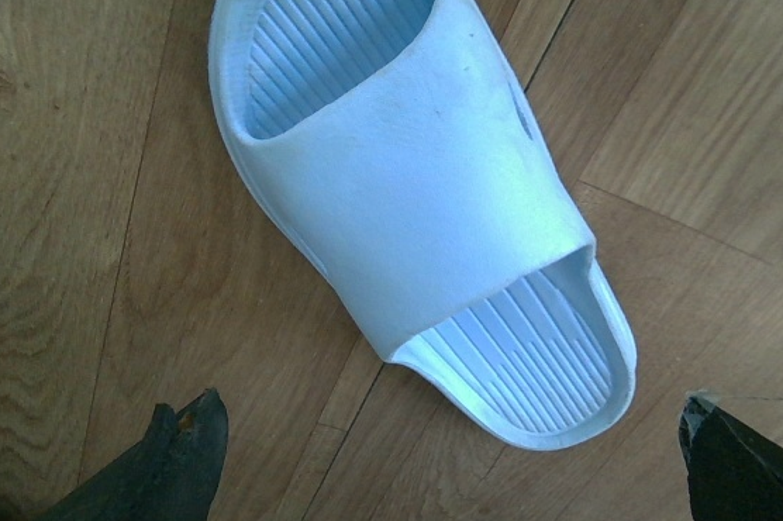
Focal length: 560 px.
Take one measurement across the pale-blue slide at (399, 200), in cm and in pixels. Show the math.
True span ≈ 9.1 cm
Edge pixels: (299, 250), (540, 130)
Span in pixels = √((540 - 299)² + (250 - 130)²) = 269 px
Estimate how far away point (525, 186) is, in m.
0.166
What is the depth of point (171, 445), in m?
0.081
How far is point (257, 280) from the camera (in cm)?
24.3
